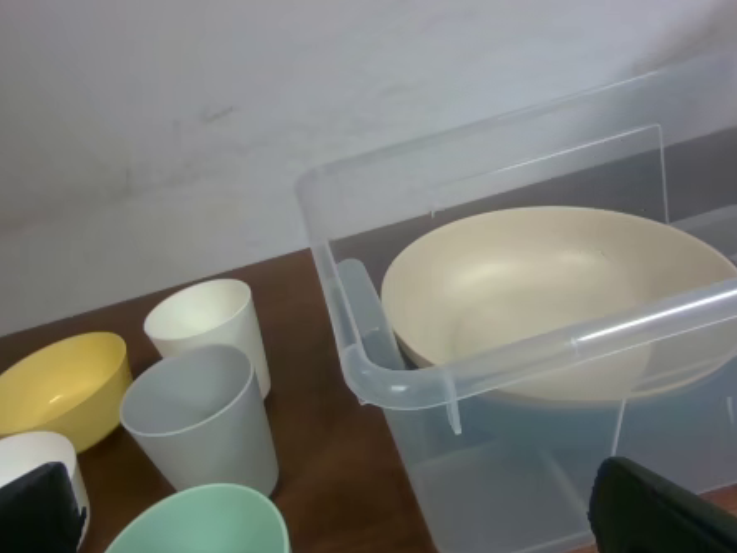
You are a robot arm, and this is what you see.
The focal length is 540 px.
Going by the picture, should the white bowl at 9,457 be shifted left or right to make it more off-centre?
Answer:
left
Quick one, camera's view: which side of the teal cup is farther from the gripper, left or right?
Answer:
left
